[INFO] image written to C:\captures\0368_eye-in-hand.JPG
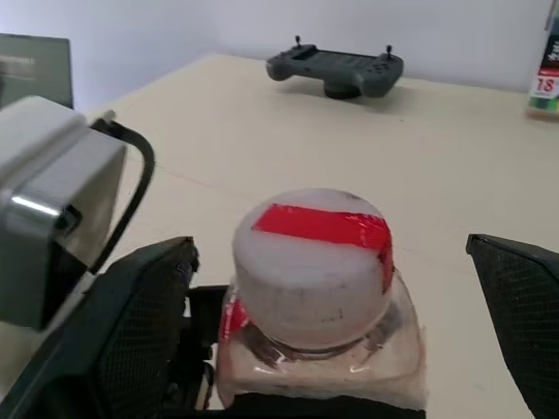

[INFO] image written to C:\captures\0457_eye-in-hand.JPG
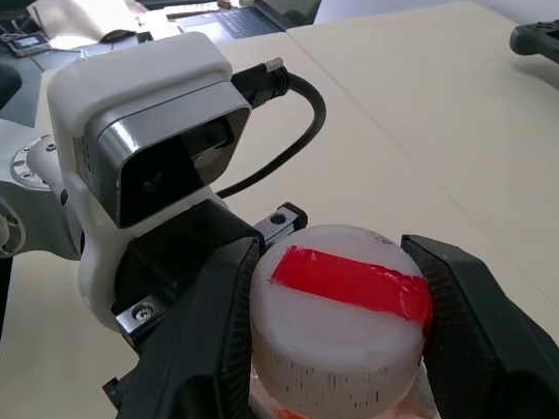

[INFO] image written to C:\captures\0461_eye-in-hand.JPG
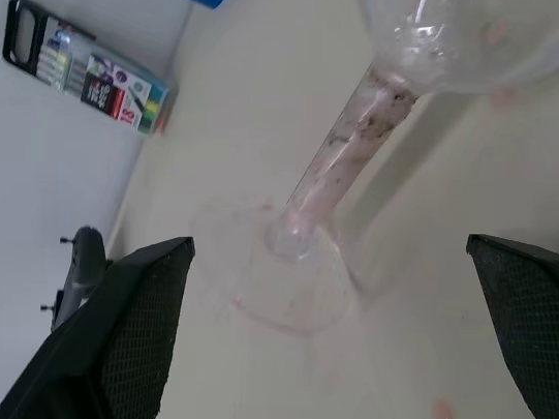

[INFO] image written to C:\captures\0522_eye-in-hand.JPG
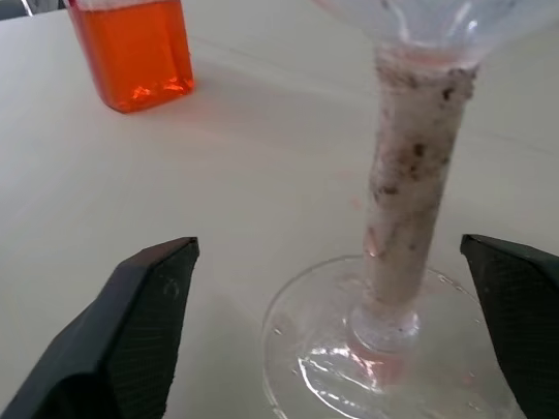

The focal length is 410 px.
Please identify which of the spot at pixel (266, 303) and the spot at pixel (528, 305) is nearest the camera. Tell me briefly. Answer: the spot at pixel (528, 305)
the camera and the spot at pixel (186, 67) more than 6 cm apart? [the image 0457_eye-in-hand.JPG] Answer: yep
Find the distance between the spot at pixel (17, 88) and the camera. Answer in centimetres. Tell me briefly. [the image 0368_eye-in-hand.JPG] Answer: Depth: 101.7 cm.
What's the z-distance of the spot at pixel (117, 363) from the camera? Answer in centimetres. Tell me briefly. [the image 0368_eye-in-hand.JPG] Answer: That's 6.2 cm.
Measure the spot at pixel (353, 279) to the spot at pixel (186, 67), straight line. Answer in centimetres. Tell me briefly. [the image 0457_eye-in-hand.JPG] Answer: Straight line: 7.3 cm.
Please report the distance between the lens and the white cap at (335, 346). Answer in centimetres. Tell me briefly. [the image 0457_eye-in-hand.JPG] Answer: About 7.4 cm from the camera.
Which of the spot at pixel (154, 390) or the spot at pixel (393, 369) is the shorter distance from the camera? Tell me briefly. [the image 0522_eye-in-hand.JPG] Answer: The spot at pixel (154, 390) is closer.
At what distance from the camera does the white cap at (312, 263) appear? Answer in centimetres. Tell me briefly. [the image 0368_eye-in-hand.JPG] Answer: The white cap at (312, 263) sits about 8.0 cm away.
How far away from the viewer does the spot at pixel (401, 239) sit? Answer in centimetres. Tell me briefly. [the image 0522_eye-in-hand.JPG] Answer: Roughly 7.4 cm from the viewpoint.
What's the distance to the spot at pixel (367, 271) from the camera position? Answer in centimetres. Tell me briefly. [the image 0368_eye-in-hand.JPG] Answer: Approximately 8.2 cm.
